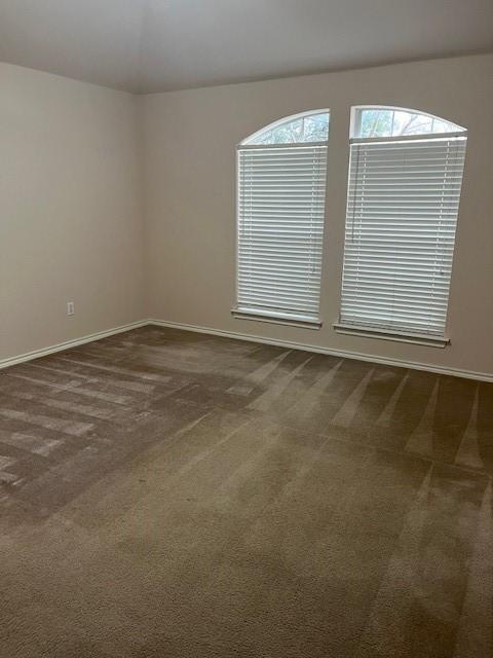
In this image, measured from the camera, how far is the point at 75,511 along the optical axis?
2.23m

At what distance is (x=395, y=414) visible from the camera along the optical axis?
331cm

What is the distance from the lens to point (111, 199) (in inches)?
194

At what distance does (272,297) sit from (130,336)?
5.06ft

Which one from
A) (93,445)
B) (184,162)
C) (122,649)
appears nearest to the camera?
(122,649)

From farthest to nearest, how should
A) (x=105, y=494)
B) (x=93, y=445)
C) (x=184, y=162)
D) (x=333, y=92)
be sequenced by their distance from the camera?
(x=184, y=162) > (x=333, y=92) > (x=93, y=445) > (x=105, y=494)

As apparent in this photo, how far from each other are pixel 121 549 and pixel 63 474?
71 cm

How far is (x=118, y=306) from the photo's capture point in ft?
17.1

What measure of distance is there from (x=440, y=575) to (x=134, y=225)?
4.43 m

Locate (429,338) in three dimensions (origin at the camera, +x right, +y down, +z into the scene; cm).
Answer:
(154, 8, 410)

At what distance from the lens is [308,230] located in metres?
4.49

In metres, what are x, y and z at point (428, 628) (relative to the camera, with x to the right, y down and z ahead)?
(0.62, 1.01, 1.65)

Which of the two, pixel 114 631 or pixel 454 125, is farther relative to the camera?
pixel 454 125

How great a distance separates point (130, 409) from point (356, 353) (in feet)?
7.10

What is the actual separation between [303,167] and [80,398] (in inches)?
108

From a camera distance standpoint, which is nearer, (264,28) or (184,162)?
(264,28)

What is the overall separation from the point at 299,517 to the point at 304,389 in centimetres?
160

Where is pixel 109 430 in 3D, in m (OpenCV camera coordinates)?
(-0.85, 0.63, 3.02)

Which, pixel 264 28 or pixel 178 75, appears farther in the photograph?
pixel 178 75

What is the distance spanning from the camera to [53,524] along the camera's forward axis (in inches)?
84.1

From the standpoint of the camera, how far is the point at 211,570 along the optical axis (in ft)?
6.21

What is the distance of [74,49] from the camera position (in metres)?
3.90

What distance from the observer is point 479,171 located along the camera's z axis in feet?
12.1
